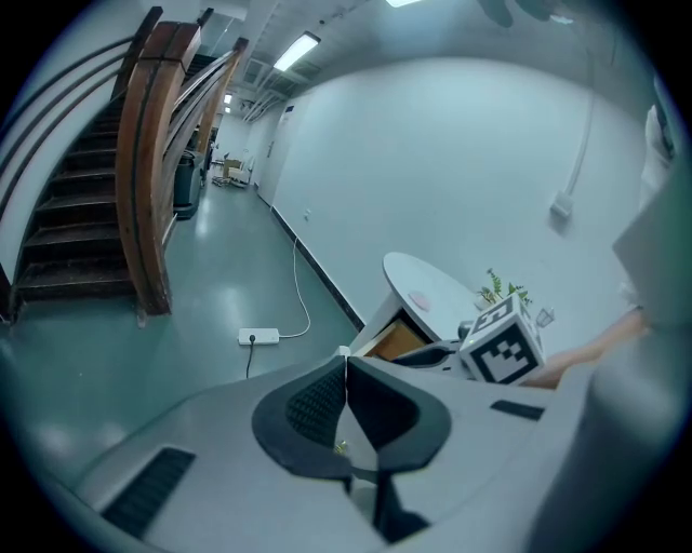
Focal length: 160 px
- hey which is further back, the spot at pixel <350, 279> or the spot at pixel <408, 160>
- the spot at pixel <350, 279>
- In this picture, how far from the camera is the spot at pixel <319, 231> in millimetres? A rough figure will do. Spell it out.
- one thousand five hundred seventy-five millimetres
- which of the spot at pixel <311, 280> and the spot at pixel <404, 232> does the camera see from farther away
- the spot at pixel <311, 280>
- Estimate how far from the lens the spot at pixel <287, 314> is. Use millimetres. A rough figure will do. Spell it out.
- one thousand eighty-two millimetres
- Estimate depth: the spot at pixel <375, 207>. Use millimetres. A rough figure will do. Spell it out.
- one thousand ninety millimetres
- Between the spot at pixel <404, 232> and the spot at pixel <319, 231>, what's the distance in millimetres? A rough figure will do. Spell it out.
- eight hundred ninety-seven millimetres
- The spot at pixel <350, 279> to the spot at pixel <311, 280>, how far in millimetres? A rough figure will do. Spell it out.
- four hundred eleven millimetres
